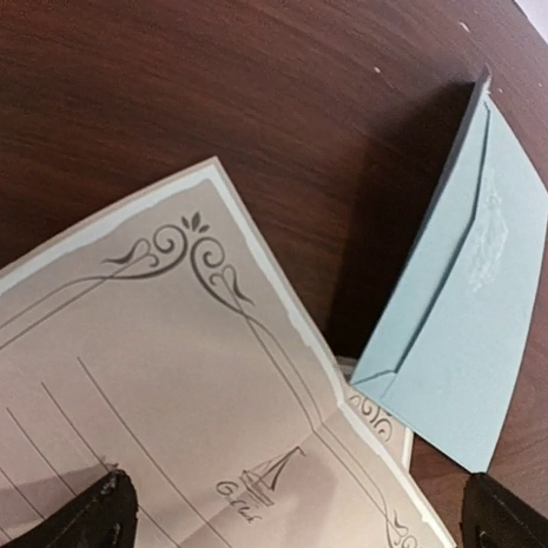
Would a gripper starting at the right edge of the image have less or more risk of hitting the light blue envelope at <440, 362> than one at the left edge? more
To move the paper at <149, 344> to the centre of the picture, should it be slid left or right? right
